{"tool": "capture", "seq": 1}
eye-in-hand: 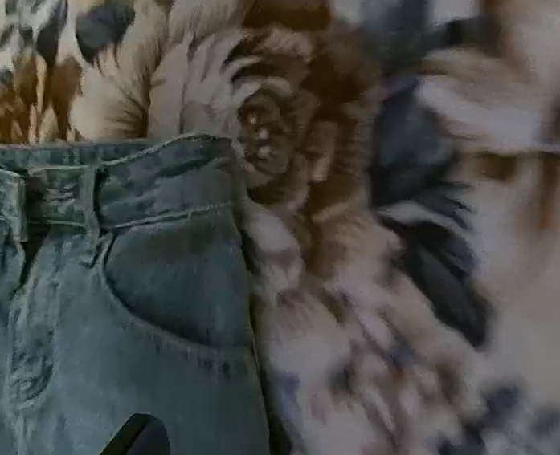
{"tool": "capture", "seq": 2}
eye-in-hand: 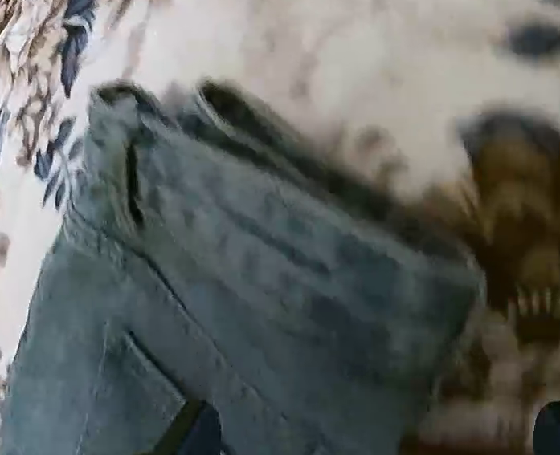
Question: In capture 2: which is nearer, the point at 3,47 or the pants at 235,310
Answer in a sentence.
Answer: The pants at 235,310 sit closer.

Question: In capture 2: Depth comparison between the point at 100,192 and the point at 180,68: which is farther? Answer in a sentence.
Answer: The point at 180,68 is the more distant one.

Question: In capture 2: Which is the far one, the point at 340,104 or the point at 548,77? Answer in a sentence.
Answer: It would be the point at 340,104.

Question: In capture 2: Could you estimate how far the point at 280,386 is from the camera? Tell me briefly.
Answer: Roughly 167 millimetres from the viewpoint.

